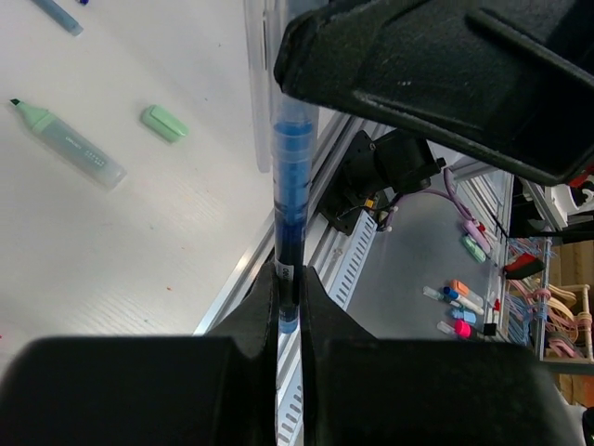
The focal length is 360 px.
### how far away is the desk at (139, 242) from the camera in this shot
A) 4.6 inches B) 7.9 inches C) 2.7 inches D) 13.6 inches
D) 13.6 inches

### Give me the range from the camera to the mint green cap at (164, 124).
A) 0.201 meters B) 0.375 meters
B) 0.375 meters

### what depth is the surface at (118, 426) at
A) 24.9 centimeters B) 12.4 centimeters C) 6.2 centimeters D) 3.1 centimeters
D) 3.1 centimeters

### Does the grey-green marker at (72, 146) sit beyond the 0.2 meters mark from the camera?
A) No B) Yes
B) Yes

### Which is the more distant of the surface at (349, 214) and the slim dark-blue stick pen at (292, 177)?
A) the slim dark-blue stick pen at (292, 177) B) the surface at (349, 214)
B) the surface at (349, 214)

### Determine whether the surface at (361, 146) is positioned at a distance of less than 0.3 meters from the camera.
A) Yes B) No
B) No

